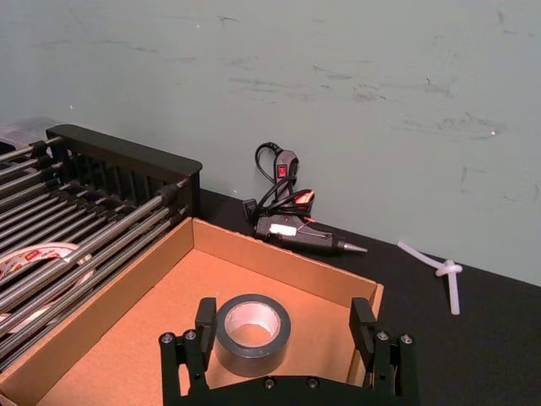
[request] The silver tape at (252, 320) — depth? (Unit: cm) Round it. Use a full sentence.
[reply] In camera coordinates, the silver tape at (252, 320) has a depth of 28 centimeters.
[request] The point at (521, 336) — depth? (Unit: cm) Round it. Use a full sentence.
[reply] In camera coordinates, the point at (521, 336) has a depth of 30 centimeters.
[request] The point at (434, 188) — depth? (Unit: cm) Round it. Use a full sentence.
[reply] In camera coordinates, the point at (434, 188) has a depth of 34 centimeters.
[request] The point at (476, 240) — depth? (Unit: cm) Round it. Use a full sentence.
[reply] In camera coordinates, the point at (476, 240) has a depth of 35 centimeters.
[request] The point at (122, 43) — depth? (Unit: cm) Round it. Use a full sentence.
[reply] In camera coordinates, the point at (122, 43) has a depth of 42 centimeters.
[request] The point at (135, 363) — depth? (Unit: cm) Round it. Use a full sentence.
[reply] In camera coordinates, the point at (135, 363) has a depth of 25 centimeters.
